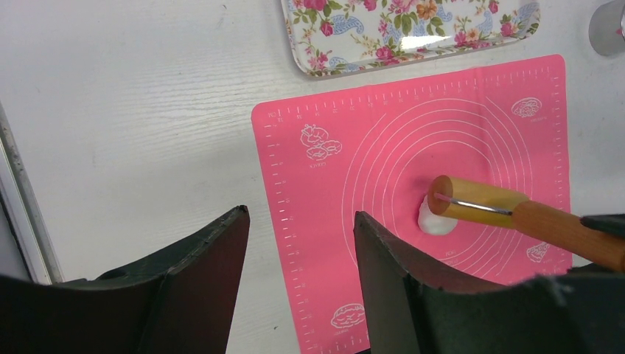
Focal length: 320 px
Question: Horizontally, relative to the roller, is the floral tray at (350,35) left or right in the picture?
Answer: Left

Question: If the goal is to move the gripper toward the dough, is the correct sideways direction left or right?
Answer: Right

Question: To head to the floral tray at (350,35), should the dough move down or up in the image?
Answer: Up

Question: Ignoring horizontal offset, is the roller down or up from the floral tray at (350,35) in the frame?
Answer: Down

